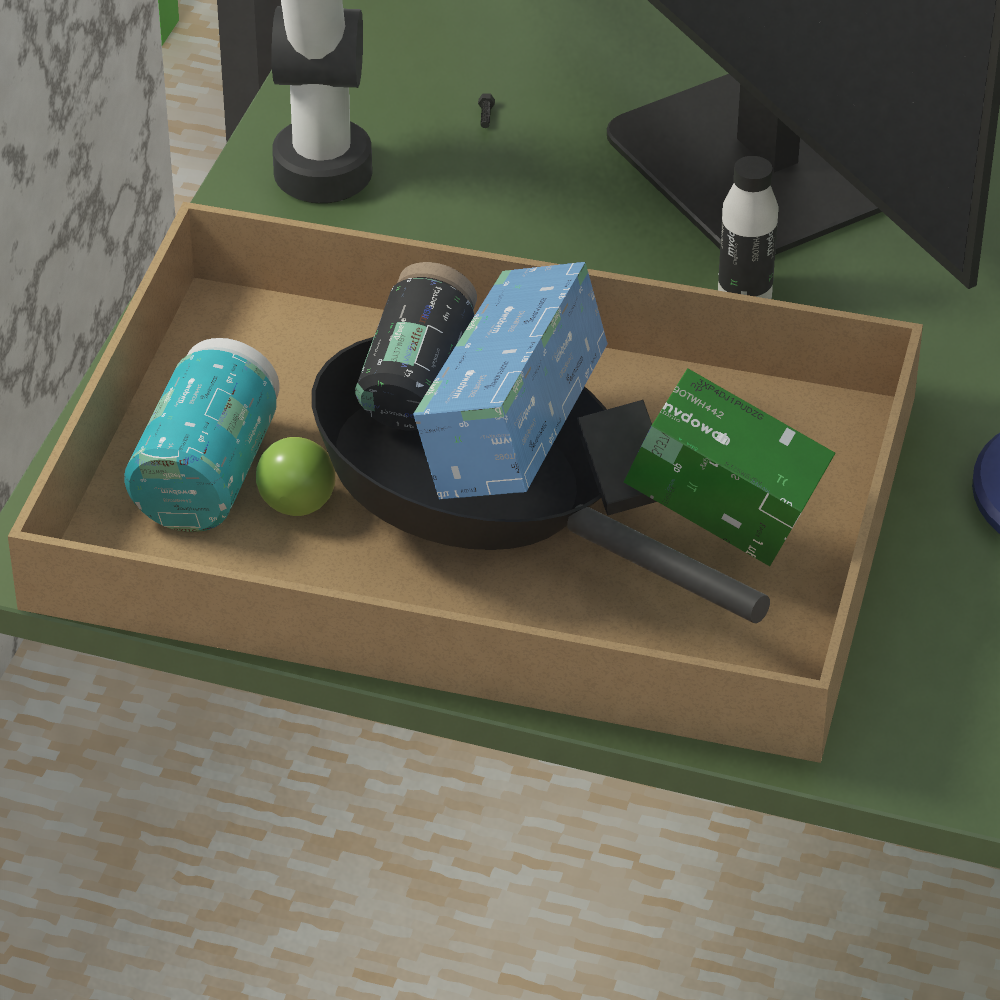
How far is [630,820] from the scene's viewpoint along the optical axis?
348.1 cm

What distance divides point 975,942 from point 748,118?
3.085 ft

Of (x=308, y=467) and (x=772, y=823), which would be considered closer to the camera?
(x=308, y=467)

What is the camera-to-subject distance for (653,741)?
2414mm

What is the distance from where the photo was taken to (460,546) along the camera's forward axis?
2500 mm

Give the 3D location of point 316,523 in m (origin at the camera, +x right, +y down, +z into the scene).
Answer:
(-0.138, 0.018, 2.571)

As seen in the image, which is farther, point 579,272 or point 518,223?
point 518,223

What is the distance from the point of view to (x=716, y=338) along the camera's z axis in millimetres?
2682

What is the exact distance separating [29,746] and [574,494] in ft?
3.761

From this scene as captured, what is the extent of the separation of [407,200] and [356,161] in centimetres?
5.5

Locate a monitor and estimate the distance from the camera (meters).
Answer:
(834, 117), 2.733 meters

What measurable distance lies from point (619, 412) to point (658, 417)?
0.098 m

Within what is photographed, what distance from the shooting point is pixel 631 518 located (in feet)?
8.449

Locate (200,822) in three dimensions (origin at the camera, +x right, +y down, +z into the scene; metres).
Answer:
(-0.306, 0.329, 3.478)

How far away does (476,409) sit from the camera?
2.415 meters

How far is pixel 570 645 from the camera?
7.820 feet

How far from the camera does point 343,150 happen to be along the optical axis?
284.6 centimetres

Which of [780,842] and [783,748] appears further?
[780,842]
